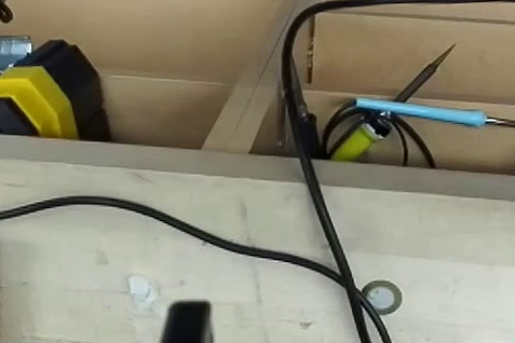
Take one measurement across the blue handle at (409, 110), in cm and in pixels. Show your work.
Real span ~ 12.5 cm
Opposite edges: (355, 105), (486, 119)
Apparent span = sqrt((486 - 355)**2 + (119 - 105)**2) = 132 px
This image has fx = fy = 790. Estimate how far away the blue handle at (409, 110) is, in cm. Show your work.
Depth = focal length * real span / apparent span = 790 * 12.5 / 132 = 74.8 cm
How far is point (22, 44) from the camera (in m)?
0.739
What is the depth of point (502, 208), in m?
0.470
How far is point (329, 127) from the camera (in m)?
0.758
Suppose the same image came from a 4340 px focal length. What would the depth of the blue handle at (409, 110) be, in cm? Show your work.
Depth = focal length * real span / apparent span = 4340 * 12.5 / 132 = 411.0 cm
